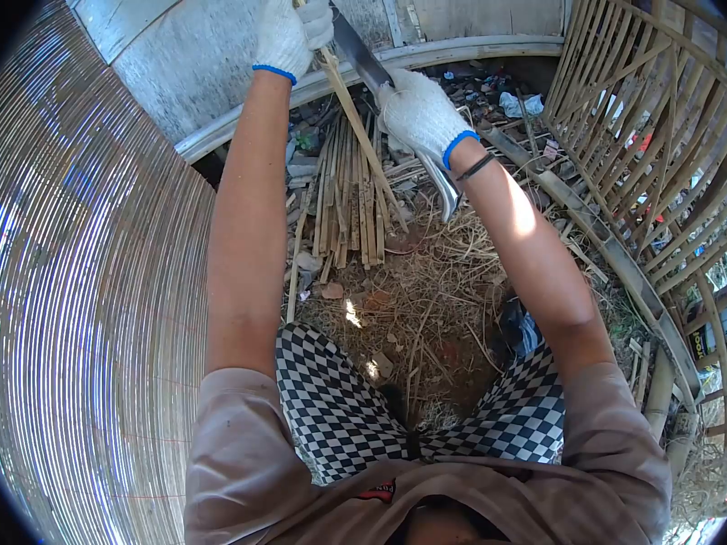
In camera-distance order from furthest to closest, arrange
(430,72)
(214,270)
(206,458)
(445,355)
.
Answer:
(430,72)
(445,355)
(214,270)
(206,458)

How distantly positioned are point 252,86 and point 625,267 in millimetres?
1060

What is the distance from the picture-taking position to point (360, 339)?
0.842 metres

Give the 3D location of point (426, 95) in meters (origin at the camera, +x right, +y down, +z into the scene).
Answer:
(0.062, -0.181, 0.238)

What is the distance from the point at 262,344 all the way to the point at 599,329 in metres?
0.353

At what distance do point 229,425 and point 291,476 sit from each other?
0.229ft

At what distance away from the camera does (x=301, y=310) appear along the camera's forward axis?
947mm

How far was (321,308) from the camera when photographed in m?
0.926

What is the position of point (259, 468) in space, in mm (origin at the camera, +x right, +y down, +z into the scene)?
(-86, 156, 171)

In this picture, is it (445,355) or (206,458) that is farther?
(445,355)

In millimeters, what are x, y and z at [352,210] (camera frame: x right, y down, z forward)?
(-42, -233, 1034)

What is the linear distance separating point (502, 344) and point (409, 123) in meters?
0.665

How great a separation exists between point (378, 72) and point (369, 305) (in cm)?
70.2

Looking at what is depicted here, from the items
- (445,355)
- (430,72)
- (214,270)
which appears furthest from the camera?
(430,72)

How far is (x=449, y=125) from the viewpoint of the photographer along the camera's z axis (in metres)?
0.235

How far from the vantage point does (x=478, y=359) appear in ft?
2.369

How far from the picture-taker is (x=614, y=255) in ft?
2.137

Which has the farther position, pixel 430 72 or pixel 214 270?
pixel 430 72

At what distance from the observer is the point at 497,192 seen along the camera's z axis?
246 millimetres

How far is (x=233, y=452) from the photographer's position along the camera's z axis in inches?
6.72

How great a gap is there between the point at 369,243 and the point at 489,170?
717 mm

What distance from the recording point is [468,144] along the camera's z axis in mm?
241
